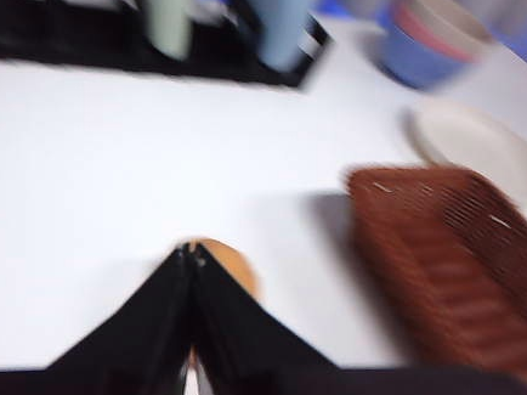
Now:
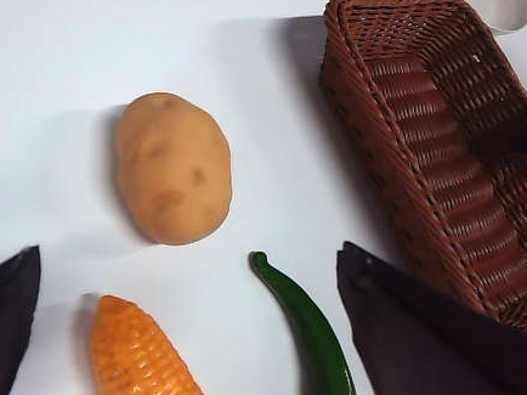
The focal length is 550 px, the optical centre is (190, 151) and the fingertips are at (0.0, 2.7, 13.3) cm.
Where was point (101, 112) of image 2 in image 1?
[146, 258]
